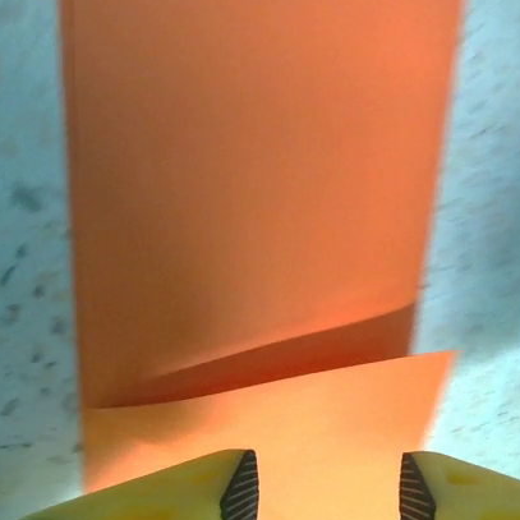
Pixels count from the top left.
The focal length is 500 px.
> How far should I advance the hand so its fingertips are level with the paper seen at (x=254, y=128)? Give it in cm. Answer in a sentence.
To be level with the paper seen at (x=254, y=128), the gripper must still advance 3.4 cm.
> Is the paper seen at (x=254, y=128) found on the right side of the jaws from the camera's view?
no
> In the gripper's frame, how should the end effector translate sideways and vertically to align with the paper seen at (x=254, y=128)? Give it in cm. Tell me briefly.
The gripper should go 1.5 cm left and 5.7 cm up.
